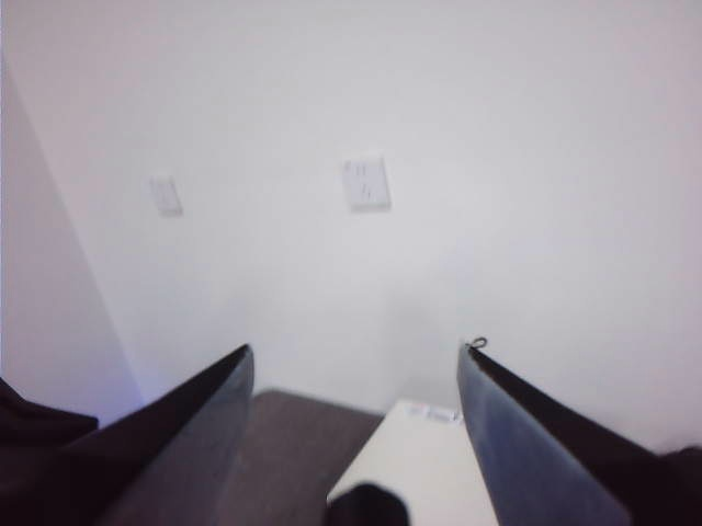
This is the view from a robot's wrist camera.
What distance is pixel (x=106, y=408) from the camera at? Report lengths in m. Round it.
1.51 metres
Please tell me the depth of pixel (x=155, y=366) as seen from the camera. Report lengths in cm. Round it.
148 centimetres
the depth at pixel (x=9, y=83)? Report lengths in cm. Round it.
126 centimetres
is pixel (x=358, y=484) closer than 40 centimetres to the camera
no
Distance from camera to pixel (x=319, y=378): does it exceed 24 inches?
yes
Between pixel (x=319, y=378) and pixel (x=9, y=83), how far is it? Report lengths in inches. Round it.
43 inches
